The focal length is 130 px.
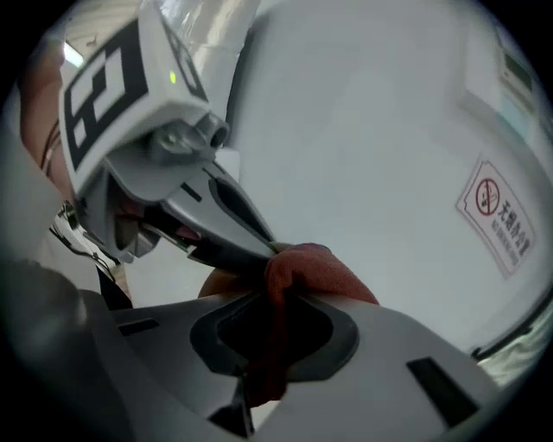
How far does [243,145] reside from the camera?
0.41 meters

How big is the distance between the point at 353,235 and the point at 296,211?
0.16 m

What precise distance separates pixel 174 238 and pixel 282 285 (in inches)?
3.15

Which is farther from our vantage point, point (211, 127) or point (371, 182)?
point (371, 182)

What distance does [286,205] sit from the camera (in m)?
0.38

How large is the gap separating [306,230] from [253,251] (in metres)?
0.29

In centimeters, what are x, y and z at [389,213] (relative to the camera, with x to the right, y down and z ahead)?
(22.2, -1.7, 21.3)

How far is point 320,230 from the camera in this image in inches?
12.82

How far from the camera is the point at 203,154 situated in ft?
0.24

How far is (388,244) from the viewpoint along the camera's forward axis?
225 mm

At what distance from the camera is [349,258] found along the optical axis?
29.2 cm

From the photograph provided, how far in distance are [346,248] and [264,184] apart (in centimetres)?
29.6

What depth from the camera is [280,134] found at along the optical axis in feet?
1.03

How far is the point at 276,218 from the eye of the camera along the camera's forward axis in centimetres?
41.5

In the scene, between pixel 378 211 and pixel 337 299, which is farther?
pixel 378 211

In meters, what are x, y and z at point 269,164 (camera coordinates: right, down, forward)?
(-0.025, -0.171, 0.369)

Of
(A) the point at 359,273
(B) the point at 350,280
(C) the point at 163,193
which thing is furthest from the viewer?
(A) the point at 359,273
